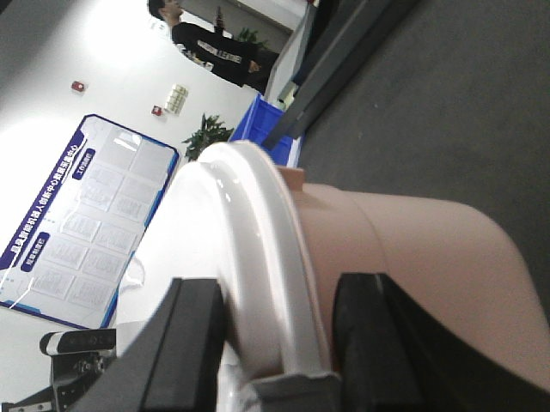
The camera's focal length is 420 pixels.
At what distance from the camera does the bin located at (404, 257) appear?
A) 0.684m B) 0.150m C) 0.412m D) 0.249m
B)
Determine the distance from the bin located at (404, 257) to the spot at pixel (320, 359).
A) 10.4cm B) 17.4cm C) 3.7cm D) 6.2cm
D)
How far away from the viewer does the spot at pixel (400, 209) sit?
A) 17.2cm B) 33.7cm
A)
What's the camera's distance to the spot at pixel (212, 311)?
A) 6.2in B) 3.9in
B)
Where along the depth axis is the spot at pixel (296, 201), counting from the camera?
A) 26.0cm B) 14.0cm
B)
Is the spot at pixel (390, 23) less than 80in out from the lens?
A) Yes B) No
A)
